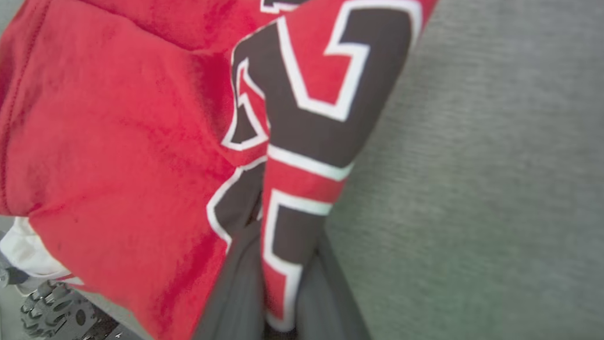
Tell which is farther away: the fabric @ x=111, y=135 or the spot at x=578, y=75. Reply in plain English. Between the fabric @ x=111, y=135 and the spot at x=578, y=75, the greater distance from the camera belongs to the fabric @ x=111, y=135.
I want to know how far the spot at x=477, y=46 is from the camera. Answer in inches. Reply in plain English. Measured from the camera, the spot at x=477, y=46 is 4.3 inches away.
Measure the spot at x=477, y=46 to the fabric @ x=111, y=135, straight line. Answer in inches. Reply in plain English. The spot at x=477, y=46 and the fabric @ x=111, y=135 are 6.3 inches apart.
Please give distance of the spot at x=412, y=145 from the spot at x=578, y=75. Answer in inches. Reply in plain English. The spot at x=412, y=145 and the spot at x=578, y=75 are 2.3 inches apart.
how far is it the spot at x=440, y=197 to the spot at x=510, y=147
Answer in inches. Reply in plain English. The 3D distance between the spot at x=440, y=197 and the spot at x=510, y=147 comes to 1.1 inches.
